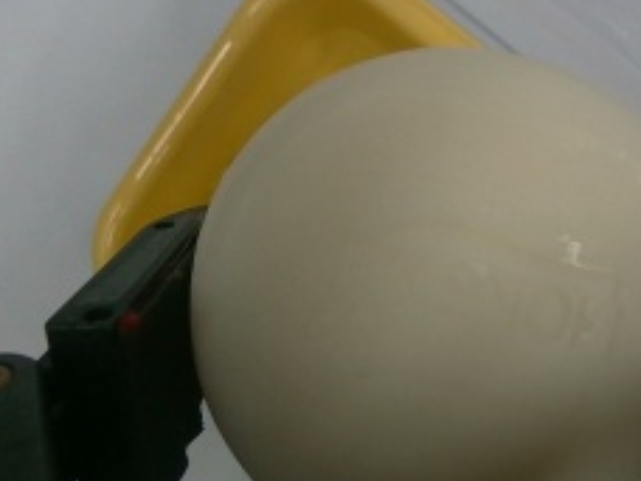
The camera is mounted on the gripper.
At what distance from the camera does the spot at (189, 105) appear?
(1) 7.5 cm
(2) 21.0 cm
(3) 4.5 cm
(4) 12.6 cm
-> (4)
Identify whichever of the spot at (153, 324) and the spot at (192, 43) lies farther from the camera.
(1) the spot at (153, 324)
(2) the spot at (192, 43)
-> (2)
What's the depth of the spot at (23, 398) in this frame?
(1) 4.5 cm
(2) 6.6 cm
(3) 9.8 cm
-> (2)
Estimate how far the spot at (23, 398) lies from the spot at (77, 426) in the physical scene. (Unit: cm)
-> 0.9 cm.
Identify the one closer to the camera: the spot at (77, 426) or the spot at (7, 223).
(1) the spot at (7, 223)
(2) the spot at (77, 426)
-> (2)
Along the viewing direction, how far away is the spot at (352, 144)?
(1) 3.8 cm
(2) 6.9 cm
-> (2)
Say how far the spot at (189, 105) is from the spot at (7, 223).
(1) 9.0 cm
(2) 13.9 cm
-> (1)
